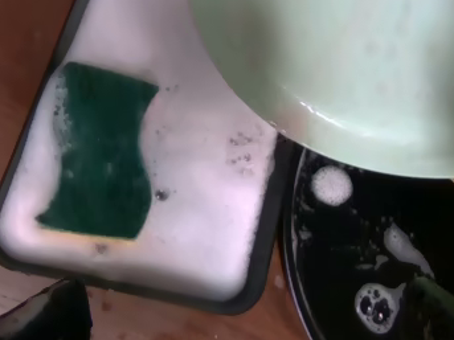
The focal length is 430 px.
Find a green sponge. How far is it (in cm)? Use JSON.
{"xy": [97, 147], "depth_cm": 29.5}
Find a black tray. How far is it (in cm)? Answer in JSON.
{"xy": [351, 254], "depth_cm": 38.2}
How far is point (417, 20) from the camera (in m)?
0.175
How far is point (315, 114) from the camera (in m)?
0.207
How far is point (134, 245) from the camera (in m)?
0.308
